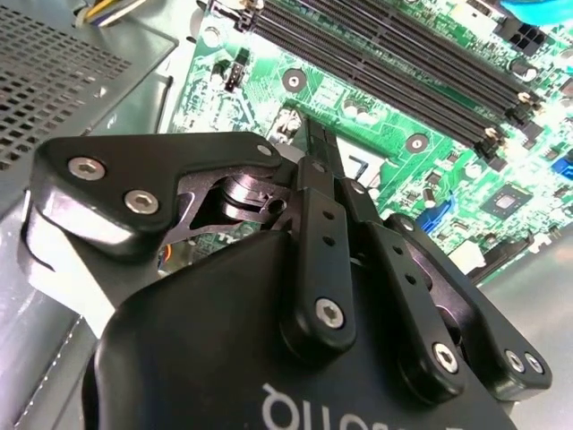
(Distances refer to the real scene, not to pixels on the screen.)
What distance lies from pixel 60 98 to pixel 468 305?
0.469 feet

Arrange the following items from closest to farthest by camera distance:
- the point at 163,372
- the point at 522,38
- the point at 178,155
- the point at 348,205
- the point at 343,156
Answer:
the point at 163,372 → the point at 178,155 → the point at 348,205 → the point at 522,38 → the point at 343,156

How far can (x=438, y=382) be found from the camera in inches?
2.68

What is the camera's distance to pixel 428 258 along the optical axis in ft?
0.386

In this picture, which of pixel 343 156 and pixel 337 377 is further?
pixel 343 156

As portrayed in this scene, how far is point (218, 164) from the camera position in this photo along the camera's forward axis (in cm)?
10.2

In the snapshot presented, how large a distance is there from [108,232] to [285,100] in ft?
0.447

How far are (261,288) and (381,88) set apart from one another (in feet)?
0.441

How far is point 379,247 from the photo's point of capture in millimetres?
101

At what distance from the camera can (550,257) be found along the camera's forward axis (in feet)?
0.793

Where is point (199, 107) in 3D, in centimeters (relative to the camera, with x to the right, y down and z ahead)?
(-4.6, -5.8, 19.1)

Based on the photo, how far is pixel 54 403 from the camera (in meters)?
0.183

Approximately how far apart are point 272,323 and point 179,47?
16.2cm

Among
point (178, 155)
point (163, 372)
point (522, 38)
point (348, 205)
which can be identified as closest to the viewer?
point (163, 372)

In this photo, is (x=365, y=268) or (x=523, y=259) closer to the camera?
(x=365, y=268)

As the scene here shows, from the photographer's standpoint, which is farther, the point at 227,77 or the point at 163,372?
the point at 227,77

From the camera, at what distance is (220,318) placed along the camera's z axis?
0.066 meters

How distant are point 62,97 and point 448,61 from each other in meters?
0.158

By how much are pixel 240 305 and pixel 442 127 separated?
157 millimetres

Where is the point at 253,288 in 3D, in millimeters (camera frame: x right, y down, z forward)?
(-7, 16, 76)

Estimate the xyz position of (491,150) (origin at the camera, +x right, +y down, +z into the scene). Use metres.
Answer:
(0.105, -0.032, 0.179)

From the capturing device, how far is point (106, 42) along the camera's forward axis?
150 millimetres

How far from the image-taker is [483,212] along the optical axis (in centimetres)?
22.5
